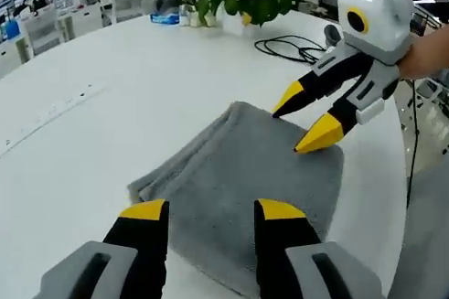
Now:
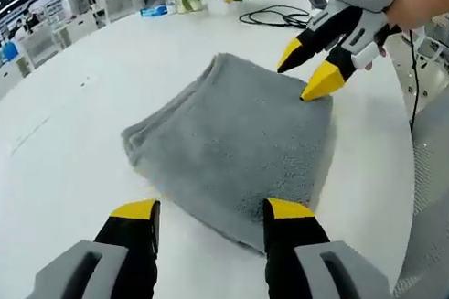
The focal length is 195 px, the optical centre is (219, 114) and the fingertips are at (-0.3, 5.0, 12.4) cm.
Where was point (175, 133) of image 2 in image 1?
[188, 187]
